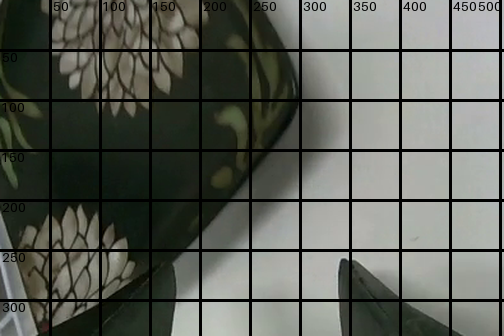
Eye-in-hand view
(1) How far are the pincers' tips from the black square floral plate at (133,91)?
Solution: 127 mm
